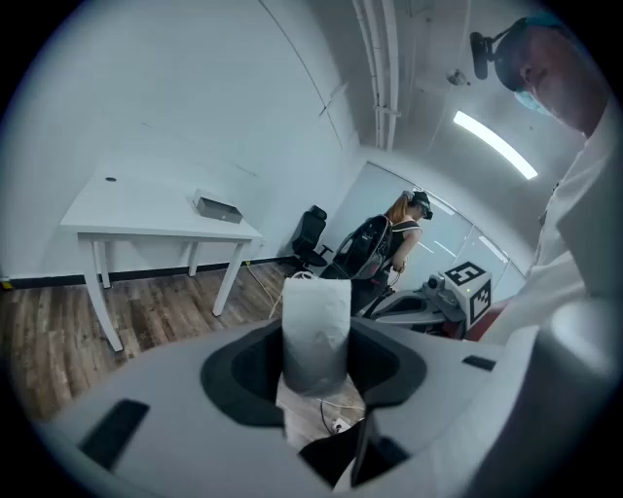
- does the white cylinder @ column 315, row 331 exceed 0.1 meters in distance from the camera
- no
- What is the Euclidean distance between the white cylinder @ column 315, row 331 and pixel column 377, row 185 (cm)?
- around 243.0 centimeters
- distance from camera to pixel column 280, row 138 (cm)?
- around 101.5 centimeters
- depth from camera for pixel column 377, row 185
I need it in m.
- around 2.041 meters
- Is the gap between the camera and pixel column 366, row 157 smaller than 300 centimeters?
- yes
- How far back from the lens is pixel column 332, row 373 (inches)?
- around 2.9 inches
